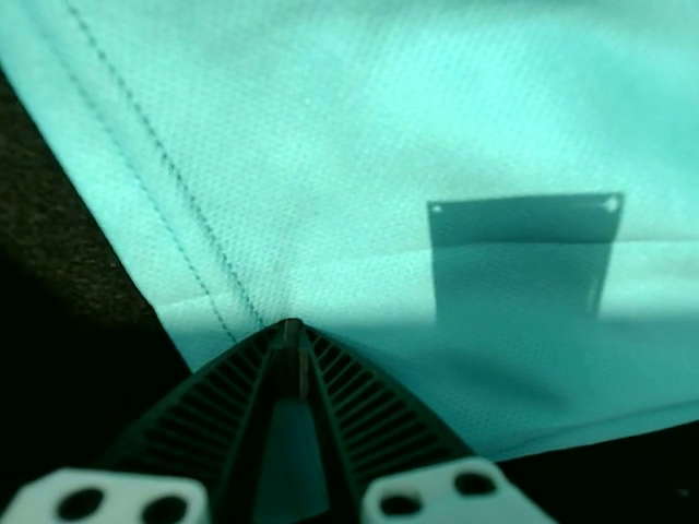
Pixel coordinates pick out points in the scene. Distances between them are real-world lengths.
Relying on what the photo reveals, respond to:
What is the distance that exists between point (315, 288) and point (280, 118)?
41mm

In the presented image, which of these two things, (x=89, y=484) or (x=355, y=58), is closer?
(x=89, y=484)

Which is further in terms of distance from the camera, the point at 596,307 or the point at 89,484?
the point at 596,307

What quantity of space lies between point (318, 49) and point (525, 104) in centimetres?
4.9

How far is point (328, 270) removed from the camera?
0.404 ft

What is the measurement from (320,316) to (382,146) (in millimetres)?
44

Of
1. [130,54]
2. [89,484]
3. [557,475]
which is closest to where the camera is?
[89,484]

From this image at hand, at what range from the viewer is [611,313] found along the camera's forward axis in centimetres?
13.4

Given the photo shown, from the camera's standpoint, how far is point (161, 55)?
0.10 m

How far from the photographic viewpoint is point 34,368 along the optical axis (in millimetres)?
135

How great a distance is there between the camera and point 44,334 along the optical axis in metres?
0.13

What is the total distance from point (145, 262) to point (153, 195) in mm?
16

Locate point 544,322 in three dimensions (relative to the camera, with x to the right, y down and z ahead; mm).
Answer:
(55, 18, 132)

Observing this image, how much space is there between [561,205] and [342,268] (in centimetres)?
5.6

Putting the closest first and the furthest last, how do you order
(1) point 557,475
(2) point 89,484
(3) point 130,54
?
1. (2) point 89,484
2. (3) point 130,54
3. (1) point 557,475

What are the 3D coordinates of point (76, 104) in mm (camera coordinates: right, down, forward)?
(-56, -32, 107)

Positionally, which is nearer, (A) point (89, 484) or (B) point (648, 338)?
(A) point (89, 484)

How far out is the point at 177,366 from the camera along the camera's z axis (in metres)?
0.14

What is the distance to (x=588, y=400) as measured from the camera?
0.14 meters

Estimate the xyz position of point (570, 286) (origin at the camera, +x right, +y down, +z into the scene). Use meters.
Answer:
(0.061, 0.008, 0.131)

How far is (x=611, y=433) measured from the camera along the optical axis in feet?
0.47

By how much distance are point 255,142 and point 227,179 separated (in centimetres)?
1.1

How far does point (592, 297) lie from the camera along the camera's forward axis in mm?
132
